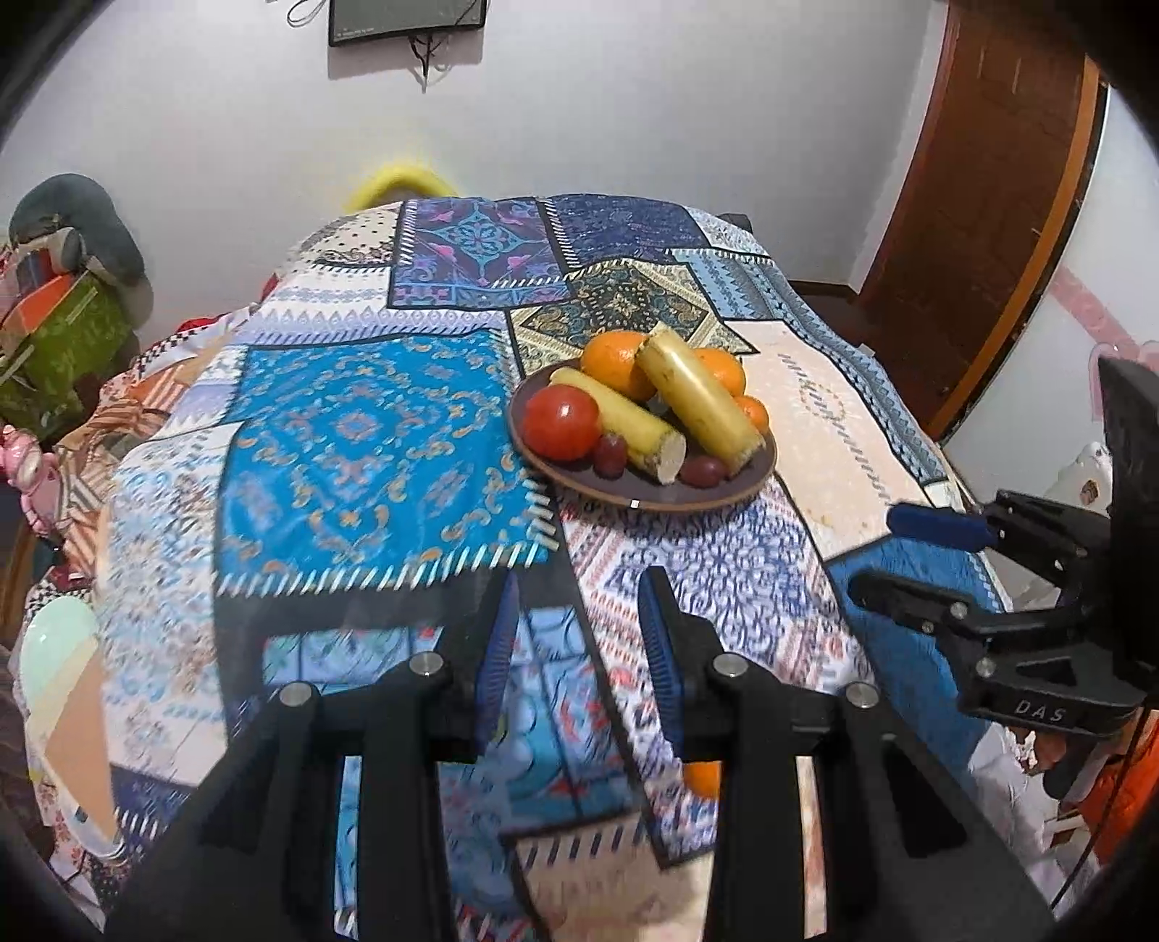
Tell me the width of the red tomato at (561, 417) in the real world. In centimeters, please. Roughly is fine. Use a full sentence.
The span of the red tomato at (561, 417) from edge to edge is 5 cm.

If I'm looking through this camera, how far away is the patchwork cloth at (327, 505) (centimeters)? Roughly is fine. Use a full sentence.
Looking through the camera, the patchwork cloth at (327, 505) is about 25 cm away.

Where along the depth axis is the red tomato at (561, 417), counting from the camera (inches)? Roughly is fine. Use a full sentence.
The estimated depth of the red tomato at (561, 417) from the camera is 10 in.

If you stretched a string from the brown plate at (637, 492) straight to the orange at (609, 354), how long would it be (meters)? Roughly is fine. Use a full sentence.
The estimated distance from the orange at (609, 354) to the brown plate at (637, 492) is 0.11 m.

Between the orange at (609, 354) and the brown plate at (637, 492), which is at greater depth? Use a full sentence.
Given the orange at (609, 354) and the brown plate at (637, 492), the farther one from the lens is the orange.

